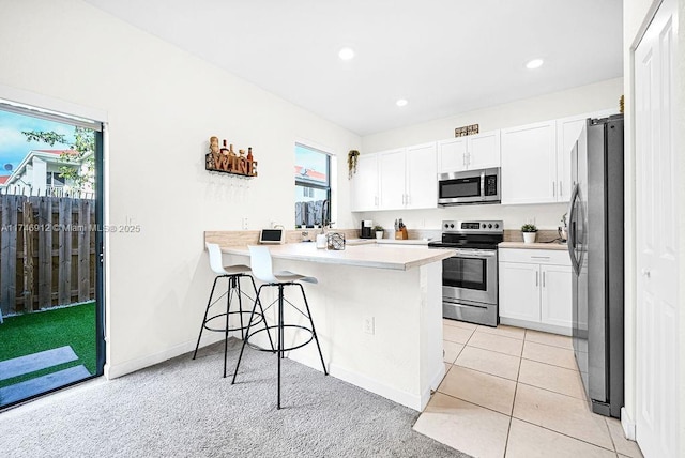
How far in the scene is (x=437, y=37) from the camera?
98.4 inches

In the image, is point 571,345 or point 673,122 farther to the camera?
point 571,345

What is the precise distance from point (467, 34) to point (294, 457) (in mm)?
3147

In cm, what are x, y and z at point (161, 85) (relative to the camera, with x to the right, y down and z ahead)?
(-153, -122, 253)

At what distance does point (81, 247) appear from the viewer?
89.2 inches

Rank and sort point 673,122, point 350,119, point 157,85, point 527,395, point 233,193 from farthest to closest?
1. point 350,119
2. point 233,193
3. point 157,85
4. point 527,395
5. point 673,122

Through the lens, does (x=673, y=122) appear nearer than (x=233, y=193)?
Yes

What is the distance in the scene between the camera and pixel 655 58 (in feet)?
4.12

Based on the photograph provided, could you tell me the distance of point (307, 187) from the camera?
14.2ft

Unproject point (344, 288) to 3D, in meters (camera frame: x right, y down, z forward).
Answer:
(0.01, 0.43, 2.16)

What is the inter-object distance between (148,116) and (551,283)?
4.07 metres

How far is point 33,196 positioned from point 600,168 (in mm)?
3571

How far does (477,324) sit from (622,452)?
6.45 ft

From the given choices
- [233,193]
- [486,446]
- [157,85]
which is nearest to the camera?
[486,446]

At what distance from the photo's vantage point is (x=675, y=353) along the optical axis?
3.57ft

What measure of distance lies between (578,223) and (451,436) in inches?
63.3

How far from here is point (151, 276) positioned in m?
2.46

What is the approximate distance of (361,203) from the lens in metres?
4.93

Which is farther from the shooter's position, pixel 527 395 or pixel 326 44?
pixel 326 44

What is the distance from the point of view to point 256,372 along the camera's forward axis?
2.28m

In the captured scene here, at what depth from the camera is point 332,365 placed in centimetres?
223

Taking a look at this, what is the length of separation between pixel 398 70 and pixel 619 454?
10.6 ft

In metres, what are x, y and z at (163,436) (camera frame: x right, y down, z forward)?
(-0.97, 1.12, 1.61)
